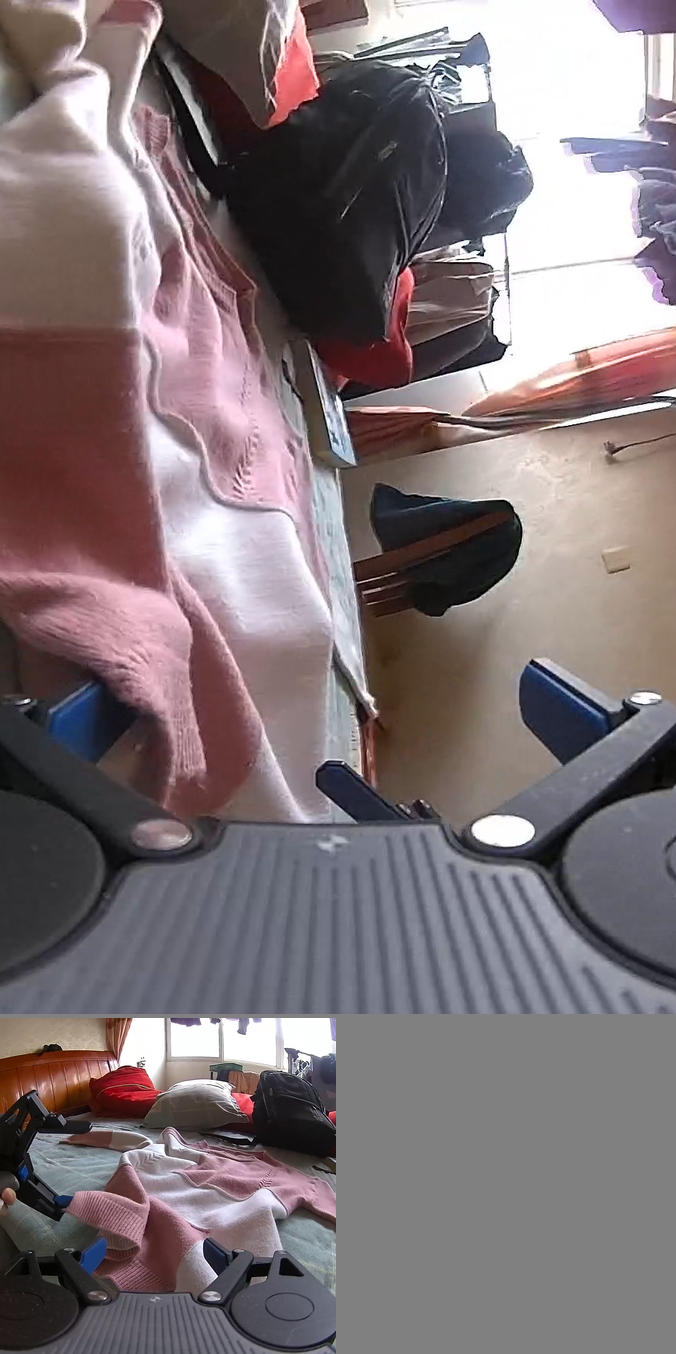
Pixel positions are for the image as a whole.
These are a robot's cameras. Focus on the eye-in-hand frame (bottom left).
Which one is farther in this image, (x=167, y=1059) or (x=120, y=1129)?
(x=167, y=1059)

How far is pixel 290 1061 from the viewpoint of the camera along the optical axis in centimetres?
127.3

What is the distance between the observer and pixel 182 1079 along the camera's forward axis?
95.12 inches

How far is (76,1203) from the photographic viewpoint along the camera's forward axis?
21.5cm

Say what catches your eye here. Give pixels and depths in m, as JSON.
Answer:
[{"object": "black backpack", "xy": [291, 1113], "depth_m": 0.518}, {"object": "teal bedspread", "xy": [71, 1165], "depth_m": 0.446}, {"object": "grey pillow", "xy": [195, 1103], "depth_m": 0.753}]

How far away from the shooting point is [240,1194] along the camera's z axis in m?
0.33

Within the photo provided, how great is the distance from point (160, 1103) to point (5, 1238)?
787 mm

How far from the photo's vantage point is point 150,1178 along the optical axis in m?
0.35

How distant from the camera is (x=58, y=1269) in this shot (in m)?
0.08

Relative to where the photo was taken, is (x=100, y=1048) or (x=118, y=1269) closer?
(x=118, y=1269)

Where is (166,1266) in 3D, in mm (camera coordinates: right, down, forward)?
(-2, 87, 195)

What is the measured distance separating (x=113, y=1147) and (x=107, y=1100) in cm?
66.3

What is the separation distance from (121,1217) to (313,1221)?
317 mm

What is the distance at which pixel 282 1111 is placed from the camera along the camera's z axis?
531 mm

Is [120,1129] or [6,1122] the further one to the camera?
[120,1129]

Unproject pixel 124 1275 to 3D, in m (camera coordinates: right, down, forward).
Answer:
(-0.046, 0.095, 0.185)

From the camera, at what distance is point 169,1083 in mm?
2535

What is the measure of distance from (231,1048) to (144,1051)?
113.4cm
